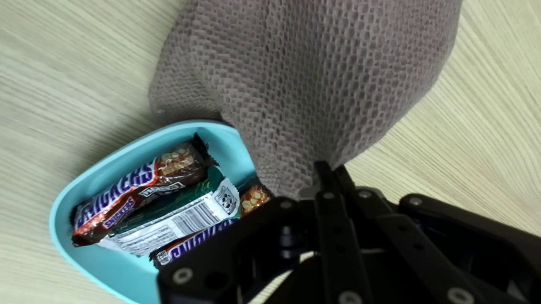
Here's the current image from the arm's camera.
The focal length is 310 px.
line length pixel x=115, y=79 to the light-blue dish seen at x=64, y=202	10.1 centimeters
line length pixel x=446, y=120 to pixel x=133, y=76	29.6 centimeters
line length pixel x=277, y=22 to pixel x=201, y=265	14.2 centimeters
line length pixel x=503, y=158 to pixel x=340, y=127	31.9 centimeters
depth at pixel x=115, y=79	22.3 centimeters
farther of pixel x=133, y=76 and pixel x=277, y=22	Pixel x=133, y=76
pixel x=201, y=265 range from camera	8.8 centimeters
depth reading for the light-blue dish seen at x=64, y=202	23.2 centimeters
